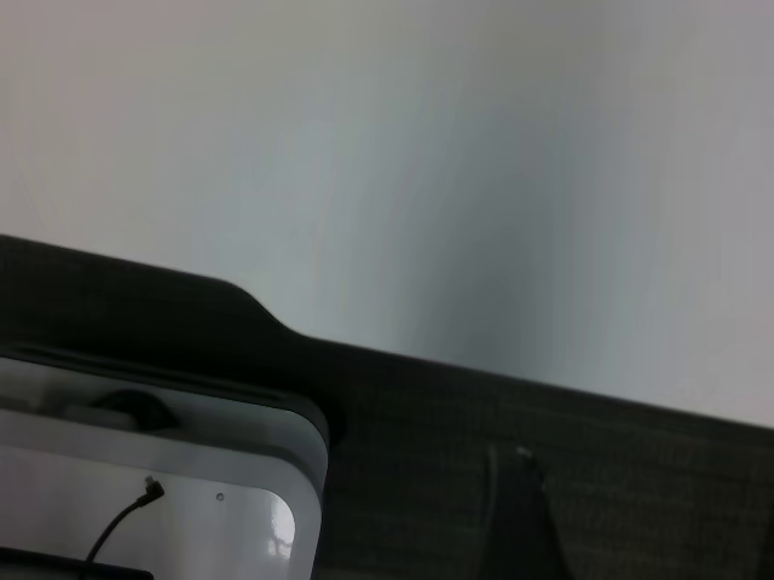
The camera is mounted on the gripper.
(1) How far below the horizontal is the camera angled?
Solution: 82 degrees
